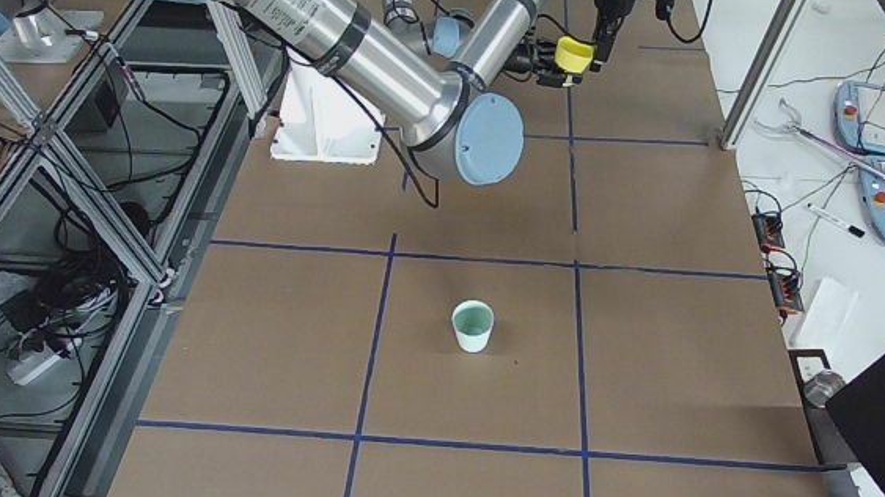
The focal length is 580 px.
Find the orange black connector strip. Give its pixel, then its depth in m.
(785, 285), 1.283 m
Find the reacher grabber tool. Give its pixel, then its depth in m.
(866, 164), 1.522 m
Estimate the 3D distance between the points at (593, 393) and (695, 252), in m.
0.42
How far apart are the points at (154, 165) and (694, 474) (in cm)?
236.1
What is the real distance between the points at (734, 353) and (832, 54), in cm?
130.4
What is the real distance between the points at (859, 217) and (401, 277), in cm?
115.2
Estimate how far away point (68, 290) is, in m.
2.00
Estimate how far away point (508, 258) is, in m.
1.25
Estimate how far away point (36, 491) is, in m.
1.67
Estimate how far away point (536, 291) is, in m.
1.20
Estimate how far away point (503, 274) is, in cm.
122.6
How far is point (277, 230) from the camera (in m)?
1.30
